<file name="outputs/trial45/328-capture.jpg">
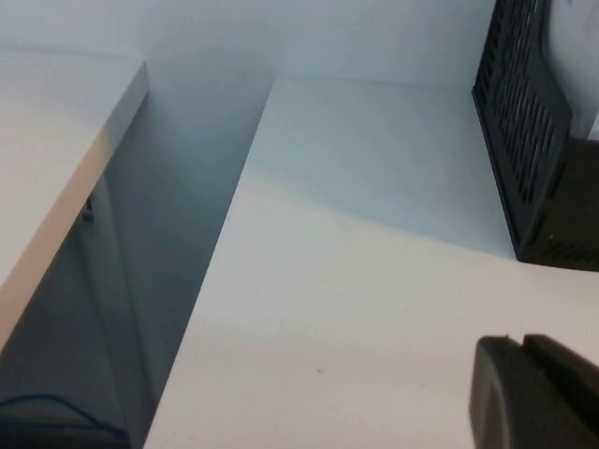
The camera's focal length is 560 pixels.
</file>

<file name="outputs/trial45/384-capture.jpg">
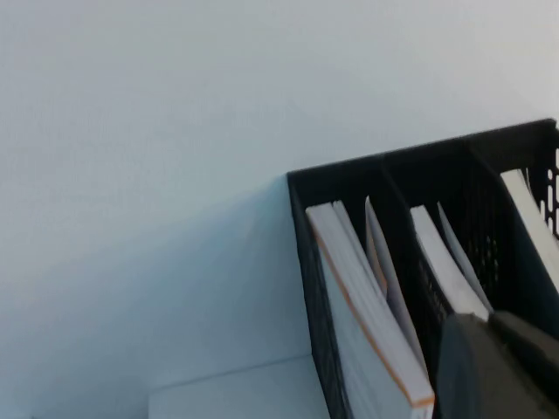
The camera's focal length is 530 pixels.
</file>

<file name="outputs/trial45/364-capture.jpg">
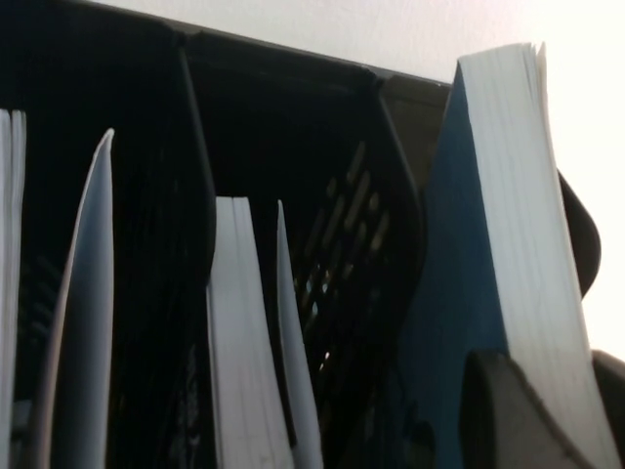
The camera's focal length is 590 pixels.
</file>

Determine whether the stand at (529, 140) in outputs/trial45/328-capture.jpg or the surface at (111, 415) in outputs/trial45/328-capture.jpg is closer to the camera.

The stand at (529, 140) in outputs/trial45/328-capture.jpg

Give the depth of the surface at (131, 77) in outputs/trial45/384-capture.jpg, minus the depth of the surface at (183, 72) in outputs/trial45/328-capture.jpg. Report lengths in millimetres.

-169 mm

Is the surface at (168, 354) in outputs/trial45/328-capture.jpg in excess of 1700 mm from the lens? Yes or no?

No

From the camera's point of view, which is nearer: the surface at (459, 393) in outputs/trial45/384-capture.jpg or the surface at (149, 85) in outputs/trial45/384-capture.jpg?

The surface at (459, 393) in outputs/trial45/384-capture.jpg

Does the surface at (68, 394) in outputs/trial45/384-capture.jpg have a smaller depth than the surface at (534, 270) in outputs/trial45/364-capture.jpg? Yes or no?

No

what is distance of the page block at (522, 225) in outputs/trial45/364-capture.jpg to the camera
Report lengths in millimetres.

108 mm

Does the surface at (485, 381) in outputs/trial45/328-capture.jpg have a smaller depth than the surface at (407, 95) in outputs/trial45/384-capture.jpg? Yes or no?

Yes

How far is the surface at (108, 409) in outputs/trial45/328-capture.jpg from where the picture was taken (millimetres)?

917 mm

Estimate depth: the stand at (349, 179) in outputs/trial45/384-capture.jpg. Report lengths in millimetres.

505 mm

